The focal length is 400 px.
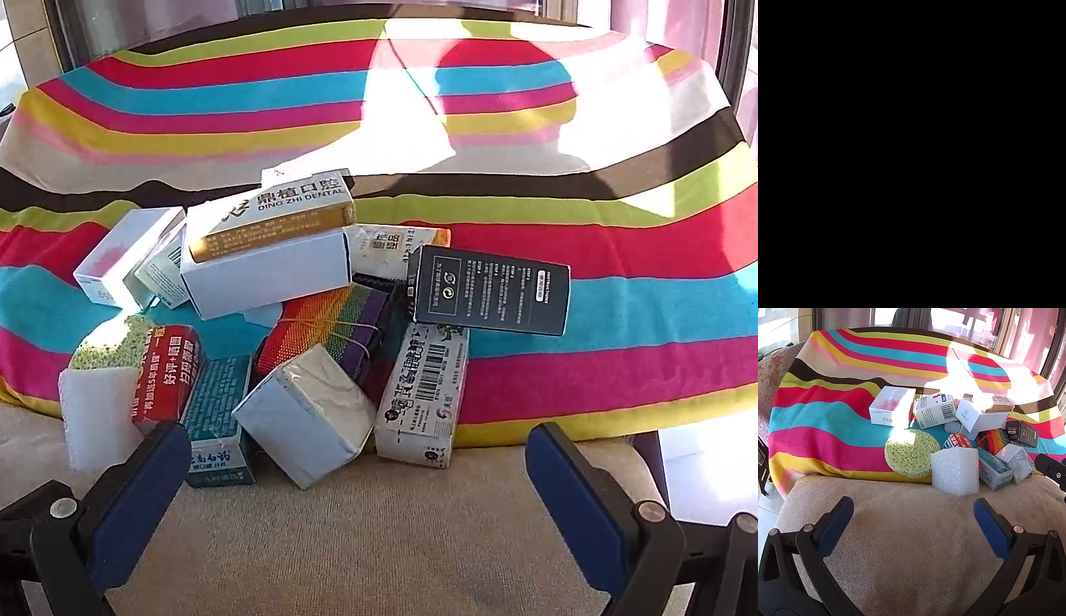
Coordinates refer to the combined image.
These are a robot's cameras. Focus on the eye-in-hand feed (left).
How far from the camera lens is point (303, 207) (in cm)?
17.2

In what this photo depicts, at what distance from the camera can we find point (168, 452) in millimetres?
85

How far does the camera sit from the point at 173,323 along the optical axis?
0.249m

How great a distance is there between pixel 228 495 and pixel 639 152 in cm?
44.4

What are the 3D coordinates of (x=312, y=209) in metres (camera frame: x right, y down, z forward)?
(-0.029, -0.043, 0.173)

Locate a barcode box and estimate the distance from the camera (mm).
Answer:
[423, 396], 173 mm

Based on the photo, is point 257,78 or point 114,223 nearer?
point 114,223

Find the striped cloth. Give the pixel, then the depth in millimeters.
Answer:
(659,259), 271 millimeters

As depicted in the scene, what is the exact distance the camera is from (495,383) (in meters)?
0.208

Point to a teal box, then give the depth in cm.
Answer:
(217, 419), 15.3 cm

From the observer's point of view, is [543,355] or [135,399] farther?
[543,355]

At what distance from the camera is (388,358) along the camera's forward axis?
0.202 meters

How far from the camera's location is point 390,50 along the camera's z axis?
0.481m

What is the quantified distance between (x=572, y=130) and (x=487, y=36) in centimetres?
22.6

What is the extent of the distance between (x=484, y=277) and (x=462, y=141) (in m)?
0.270

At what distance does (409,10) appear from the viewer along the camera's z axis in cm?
48.4

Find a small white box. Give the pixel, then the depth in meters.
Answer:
[309,419], 0.141 meters

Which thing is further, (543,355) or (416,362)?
(543,355)

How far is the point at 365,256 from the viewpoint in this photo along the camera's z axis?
243 mm

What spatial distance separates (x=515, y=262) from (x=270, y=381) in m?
0.129

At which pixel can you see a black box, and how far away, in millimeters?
(490,291), 193 millimeters

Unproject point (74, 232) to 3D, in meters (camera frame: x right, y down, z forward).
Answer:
(-0.270, -0.067, 0.281)
